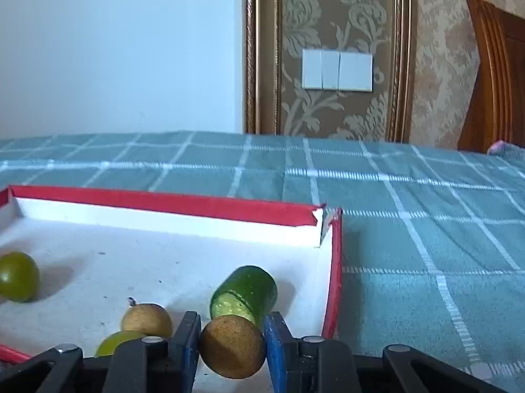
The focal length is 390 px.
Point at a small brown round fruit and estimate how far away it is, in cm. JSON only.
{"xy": [231, 345], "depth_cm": 12.1}
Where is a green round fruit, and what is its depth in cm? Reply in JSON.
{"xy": [15, 277], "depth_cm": 22.9}
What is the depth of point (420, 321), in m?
0.228
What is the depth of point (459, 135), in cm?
97.2
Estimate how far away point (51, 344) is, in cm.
20.9
